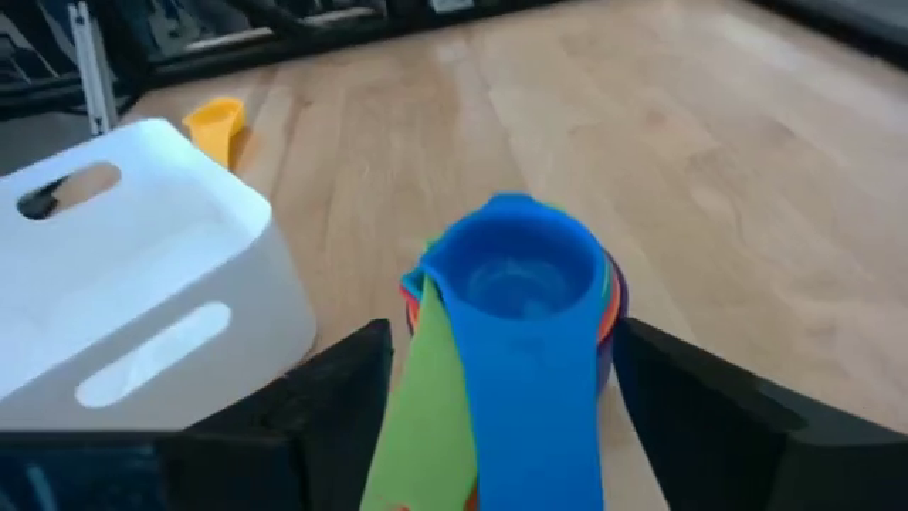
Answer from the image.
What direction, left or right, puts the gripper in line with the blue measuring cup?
Right.
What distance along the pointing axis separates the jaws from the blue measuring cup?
Approximately 83 millimeters.
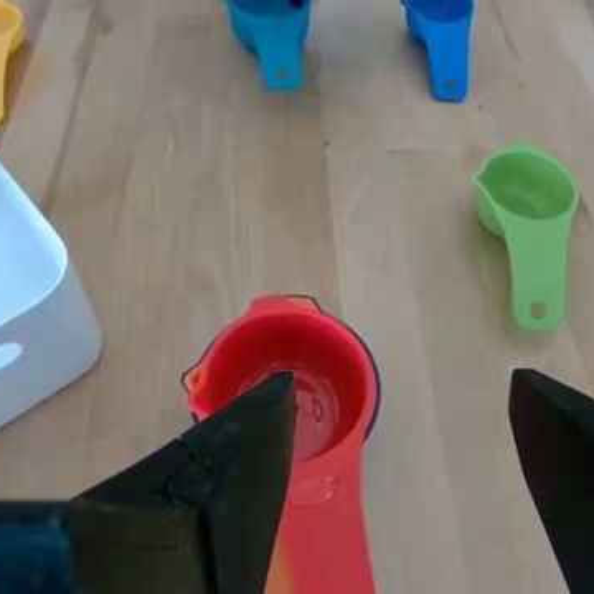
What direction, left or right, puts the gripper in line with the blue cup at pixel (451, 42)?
Right.
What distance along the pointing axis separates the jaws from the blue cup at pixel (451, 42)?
Approximately 395 millimeters.
